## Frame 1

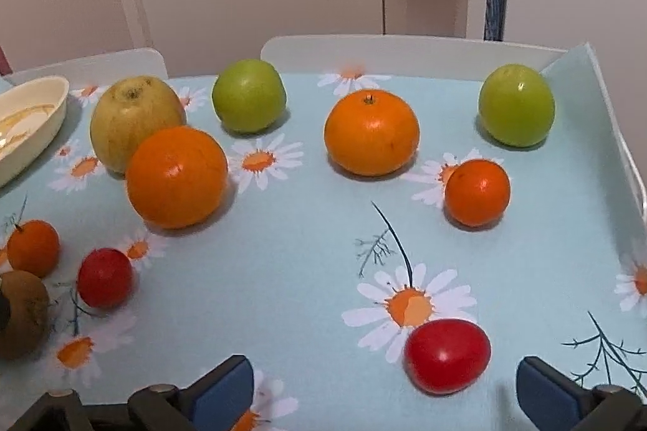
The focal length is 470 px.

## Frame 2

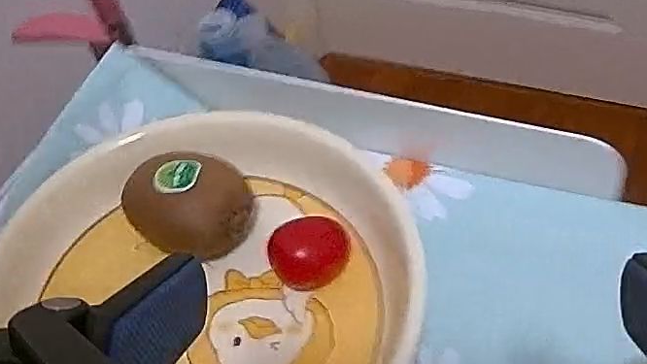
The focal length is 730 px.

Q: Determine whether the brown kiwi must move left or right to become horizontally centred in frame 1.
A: right
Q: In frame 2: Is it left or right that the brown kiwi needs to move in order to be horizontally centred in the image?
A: right
